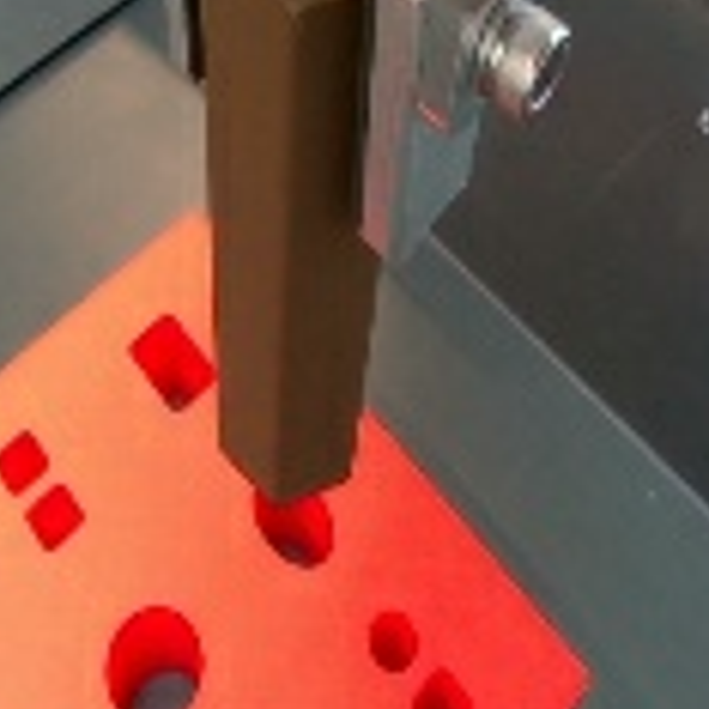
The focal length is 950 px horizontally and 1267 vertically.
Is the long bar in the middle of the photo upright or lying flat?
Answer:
Upright
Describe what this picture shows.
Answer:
A brown, flat-sided bar is held upright over a red-orange board with round and angular holes, next to some metal parts.
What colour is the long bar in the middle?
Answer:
The long bar is brown.
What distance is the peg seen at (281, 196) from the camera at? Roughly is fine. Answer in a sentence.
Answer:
Relative to the camera, the peg seen at (281, 196) sits at a depth of 14 cm.
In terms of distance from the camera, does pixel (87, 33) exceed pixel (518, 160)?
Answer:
Yes
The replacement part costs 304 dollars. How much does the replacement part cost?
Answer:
The replacement part costs 304 dollars.
